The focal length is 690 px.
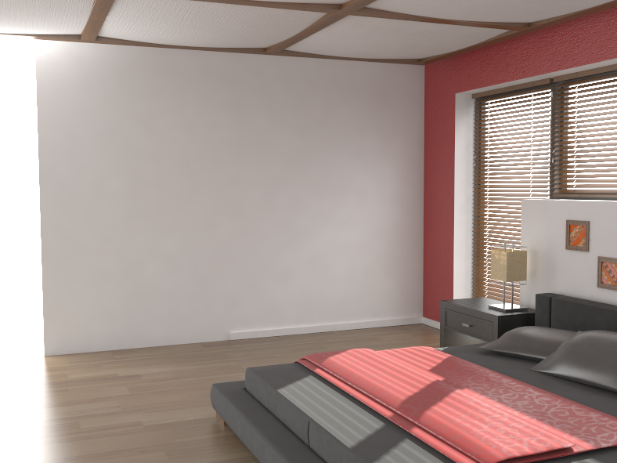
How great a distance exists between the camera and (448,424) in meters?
2.76

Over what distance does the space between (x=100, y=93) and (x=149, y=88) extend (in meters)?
0.38

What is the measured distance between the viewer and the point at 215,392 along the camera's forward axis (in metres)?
3.85

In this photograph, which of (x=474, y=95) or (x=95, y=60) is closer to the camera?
(x=95, y=60)

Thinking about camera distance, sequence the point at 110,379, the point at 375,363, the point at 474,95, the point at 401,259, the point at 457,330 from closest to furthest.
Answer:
the point at 375,363 < the point at 110,379 < the point at 457,330 < the point at 474,95 < the point at 401,259

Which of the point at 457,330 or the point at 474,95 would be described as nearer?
the point at 457,330

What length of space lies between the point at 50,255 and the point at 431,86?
11.9 feet

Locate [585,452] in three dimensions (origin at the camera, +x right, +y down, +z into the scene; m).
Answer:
(1.03, 0.82, 2.61)

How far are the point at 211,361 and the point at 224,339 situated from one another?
716 millimetres

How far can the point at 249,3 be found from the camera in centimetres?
402

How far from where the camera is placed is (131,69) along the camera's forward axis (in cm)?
548

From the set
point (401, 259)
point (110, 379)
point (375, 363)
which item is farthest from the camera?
point (401, 259)

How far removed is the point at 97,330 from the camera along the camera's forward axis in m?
5.49

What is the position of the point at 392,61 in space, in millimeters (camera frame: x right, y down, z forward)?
(716, -1447, 5932)

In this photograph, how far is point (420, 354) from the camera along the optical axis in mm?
3993

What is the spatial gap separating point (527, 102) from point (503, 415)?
325 centimetres

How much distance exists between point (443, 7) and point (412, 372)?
2106mm

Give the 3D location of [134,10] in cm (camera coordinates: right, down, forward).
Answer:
(-105, -132, 415)

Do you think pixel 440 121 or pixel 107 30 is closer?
pixel 107 30

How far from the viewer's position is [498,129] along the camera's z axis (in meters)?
5.90

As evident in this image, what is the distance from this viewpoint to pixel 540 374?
12.1ft

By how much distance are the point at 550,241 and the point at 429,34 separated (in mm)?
1662

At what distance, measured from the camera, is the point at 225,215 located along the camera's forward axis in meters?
5.84
